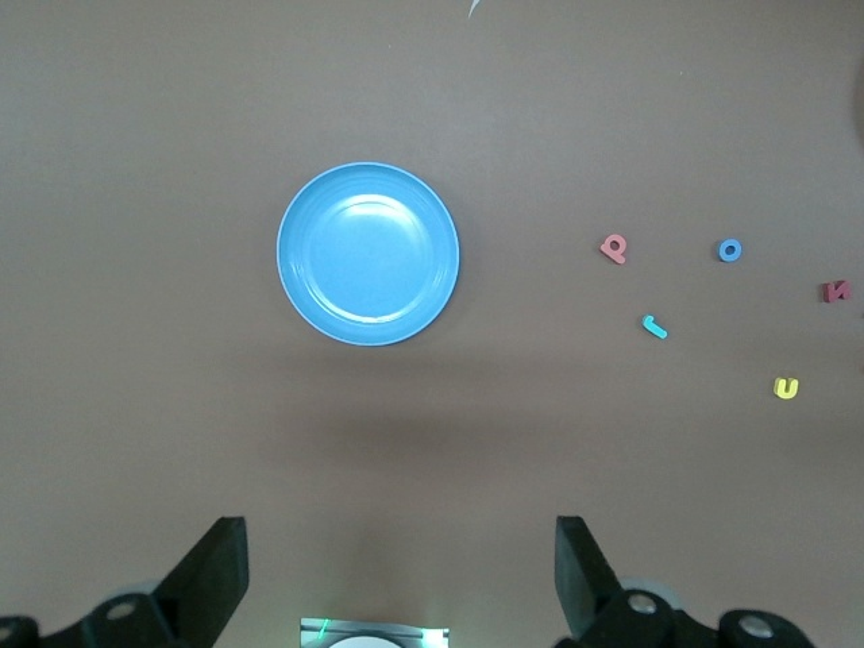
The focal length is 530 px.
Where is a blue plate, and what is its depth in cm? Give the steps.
Position in the image: (367, 243)
Opposite edges: (367, 162), (367, 344)
Size in pixels = 344 − 162 = 182 px
True size ≈ 19.7 cm
Distance = focal length × true size ÷ size in pixels = 530 × 19.7 ÷ 182 = 57.4 cm
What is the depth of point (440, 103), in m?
0.559
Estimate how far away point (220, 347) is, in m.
0.613
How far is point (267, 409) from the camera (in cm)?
62.7
